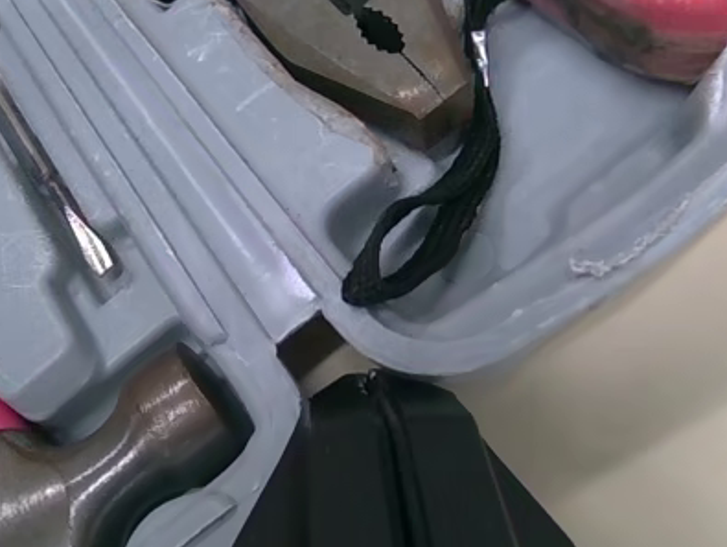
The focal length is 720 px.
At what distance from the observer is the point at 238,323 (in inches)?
3.92

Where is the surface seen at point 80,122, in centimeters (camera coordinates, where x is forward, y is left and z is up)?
(12.1, 4.8, 2.6)

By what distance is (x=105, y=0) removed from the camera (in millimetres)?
125

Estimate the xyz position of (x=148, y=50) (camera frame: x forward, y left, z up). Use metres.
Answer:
(0.118, 0.036, 0.037)

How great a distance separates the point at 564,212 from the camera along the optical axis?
106mm

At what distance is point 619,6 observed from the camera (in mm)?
96

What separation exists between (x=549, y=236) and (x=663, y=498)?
1.53 inches

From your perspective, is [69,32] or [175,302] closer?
[175,302]

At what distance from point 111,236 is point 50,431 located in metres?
0.03

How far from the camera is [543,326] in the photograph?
0.287 feet

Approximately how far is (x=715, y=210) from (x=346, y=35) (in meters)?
0.06

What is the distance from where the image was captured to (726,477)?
99 mm

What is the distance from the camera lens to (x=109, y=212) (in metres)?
0.11

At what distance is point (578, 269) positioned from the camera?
9.0 cm

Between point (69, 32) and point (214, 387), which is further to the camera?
point (69, 32)

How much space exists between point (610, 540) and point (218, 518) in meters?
0.05

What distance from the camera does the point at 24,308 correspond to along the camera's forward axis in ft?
0.35

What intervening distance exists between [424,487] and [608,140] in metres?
0.06

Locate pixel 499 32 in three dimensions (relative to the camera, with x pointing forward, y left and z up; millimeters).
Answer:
(119, -21, 38)

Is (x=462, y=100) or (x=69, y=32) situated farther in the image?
(x=69, y=32)

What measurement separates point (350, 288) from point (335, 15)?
0.04m
